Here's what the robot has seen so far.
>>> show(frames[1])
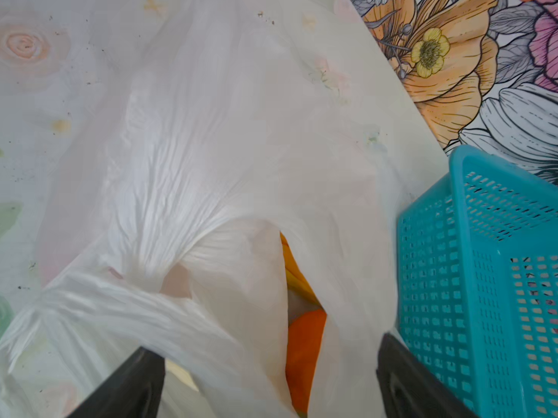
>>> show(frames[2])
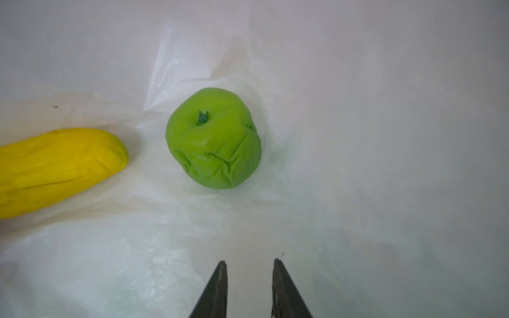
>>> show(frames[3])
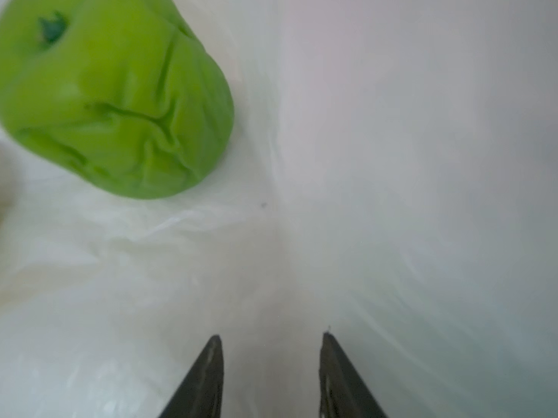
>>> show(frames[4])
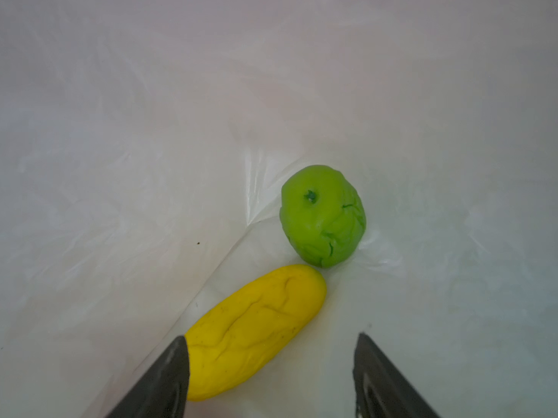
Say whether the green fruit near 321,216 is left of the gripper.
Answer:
No.
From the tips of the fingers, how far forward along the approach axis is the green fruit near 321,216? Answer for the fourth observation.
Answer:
9.1 centimetres.
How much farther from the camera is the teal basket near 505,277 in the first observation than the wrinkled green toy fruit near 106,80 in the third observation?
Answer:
29.2 centimetres.
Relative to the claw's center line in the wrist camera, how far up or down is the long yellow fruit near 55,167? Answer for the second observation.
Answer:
Up: 2.3 centimetres.
